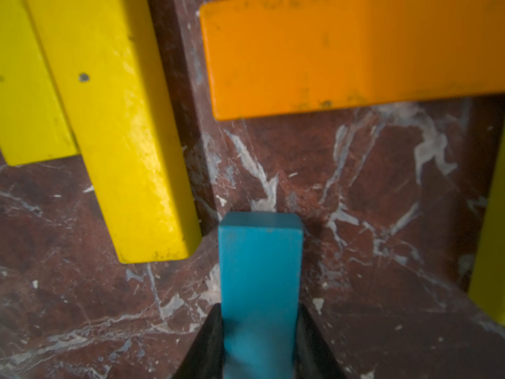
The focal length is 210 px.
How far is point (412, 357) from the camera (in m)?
0.10
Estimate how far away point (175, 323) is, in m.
0.11
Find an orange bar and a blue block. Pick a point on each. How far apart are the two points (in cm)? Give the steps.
Orange bar: at (296, 56), depth ≈ 5.8 cm
Blue block: at (258, 237), depth ≈ 7.2 cm
Offset in the image plane ≈ 5.0 cm
Depth offset = 7.2 - 5.8 = 1.4 cm
Straight-line distance = √(offset in the image plane² + depth offset²) = √(5.0² + 1.4²) = 5.2 cm
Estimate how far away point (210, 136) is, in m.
0.08
